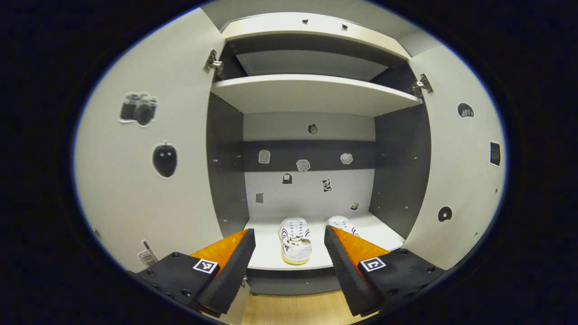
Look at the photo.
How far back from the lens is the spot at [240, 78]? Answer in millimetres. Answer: 238 mm
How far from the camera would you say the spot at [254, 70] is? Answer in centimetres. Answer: 41.6 cm
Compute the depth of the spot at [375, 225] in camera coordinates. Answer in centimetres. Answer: 40.9 cm
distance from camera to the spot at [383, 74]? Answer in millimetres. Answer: 337 mm
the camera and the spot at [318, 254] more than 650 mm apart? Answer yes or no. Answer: no
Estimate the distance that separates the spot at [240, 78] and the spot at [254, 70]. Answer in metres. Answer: 0.264 m
